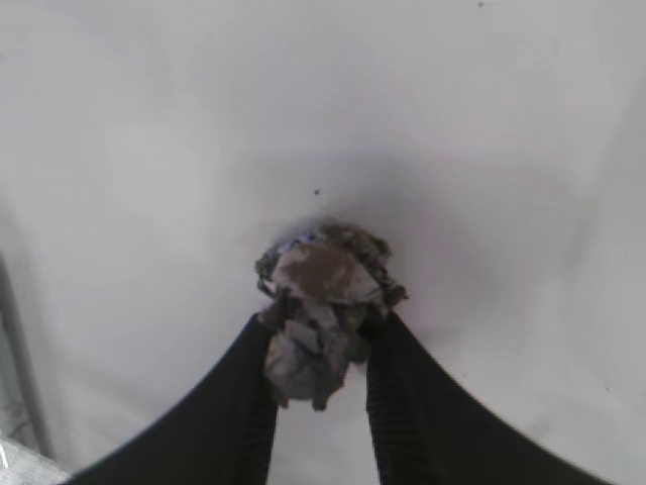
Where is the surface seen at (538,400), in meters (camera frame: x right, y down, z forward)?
(0.055, 0.045, 0.128)

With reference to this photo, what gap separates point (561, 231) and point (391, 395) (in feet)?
0.190

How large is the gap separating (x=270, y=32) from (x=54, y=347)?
0.089 m

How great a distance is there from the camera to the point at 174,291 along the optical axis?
11.7 cm

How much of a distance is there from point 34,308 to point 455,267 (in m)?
0.100

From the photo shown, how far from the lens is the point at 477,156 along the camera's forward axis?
11.1 centimetres

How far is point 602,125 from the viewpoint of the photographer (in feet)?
0.362

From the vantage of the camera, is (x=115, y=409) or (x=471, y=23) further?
(x=115, y=409)

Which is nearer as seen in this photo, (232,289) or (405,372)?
(405,372)

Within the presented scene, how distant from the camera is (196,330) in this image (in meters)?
0.120

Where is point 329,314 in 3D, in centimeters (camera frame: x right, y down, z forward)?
(0.1, 1.8, 9.6)

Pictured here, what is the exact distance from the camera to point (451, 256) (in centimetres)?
11.7

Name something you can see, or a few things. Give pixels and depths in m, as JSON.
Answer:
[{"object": "crumpled paper ball", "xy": [321, 303], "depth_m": 0.096}]

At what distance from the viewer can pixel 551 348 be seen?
12.4cm

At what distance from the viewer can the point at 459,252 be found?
117 mm

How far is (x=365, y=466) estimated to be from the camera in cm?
13.1

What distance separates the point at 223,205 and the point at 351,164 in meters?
0.030

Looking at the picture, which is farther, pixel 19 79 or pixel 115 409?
pixel 115 409
